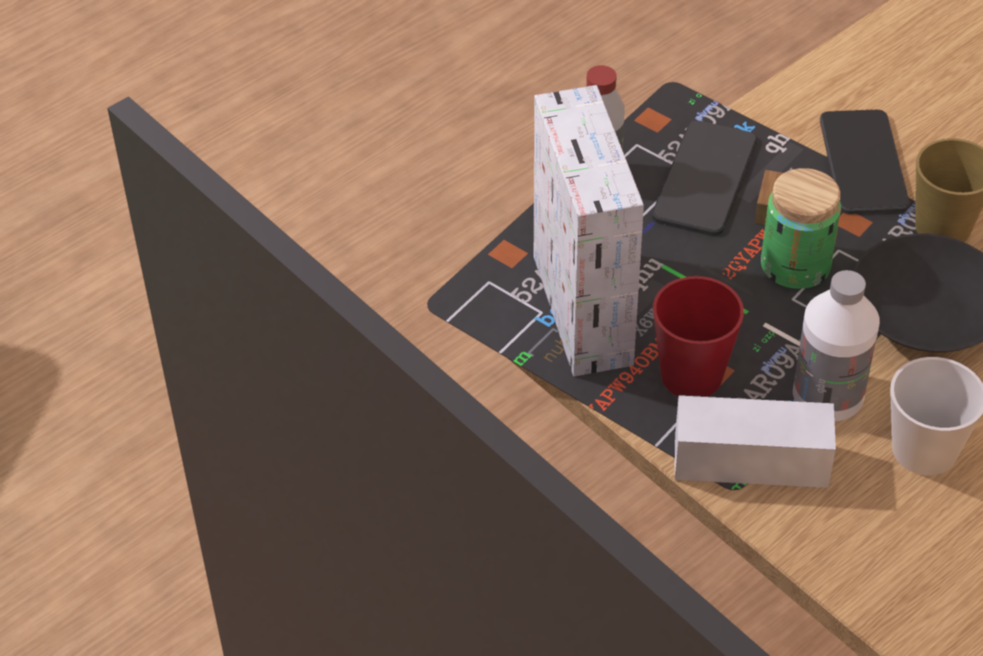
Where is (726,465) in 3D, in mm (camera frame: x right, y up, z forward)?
(213, -124, 1805)

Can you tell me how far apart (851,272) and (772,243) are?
0.174 metres

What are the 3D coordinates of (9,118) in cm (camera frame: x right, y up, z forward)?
(-77.0, 33.4, 317.9)

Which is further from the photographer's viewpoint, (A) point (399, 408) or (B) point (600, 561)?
(A) point (399, 408)

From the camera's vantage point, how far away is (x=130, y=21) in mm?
3334

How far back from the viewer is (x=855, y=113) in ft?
7.011

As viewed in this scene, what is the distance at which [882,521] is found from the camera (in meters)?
1.795

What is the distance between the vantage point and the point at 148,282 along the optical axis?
1.671m

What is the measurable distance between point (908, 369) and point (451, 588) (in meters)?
0.539

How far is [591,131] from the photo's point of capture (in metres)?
1.814

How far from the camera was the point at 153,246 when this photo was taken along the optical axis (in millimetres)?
1616

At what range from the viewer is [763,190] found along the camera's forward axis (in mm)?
2030

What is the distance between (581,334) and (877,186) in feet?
1.322

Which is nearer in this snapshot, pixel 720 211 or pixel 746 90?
pixel 720 211

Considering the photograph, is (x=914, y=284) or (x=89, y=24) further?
(x=89, y=24)

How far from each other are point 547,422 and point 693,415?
96.0 centimetres

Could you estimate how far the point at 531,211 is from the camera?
205.7cm
